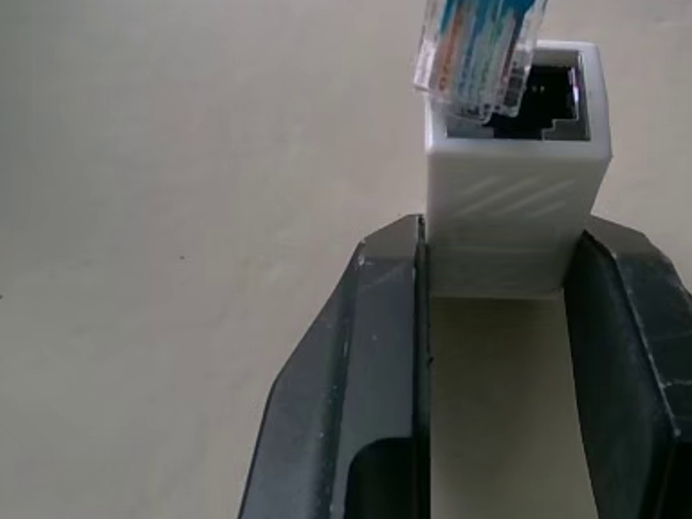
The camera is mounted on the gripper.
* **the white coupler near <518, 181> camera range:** 0.08 meters.
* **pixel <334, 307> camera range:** 0.08 meters.
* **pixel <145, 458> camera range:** 0.10 meters.
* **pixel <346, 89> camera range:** 0.12 meters.
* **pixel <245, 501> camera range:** 0.06 meters.
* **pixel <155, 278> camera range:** 0.11 meters.
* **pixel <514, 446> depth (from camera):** 0.09 meters.
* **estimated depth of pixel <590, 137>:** 0.07 meters.
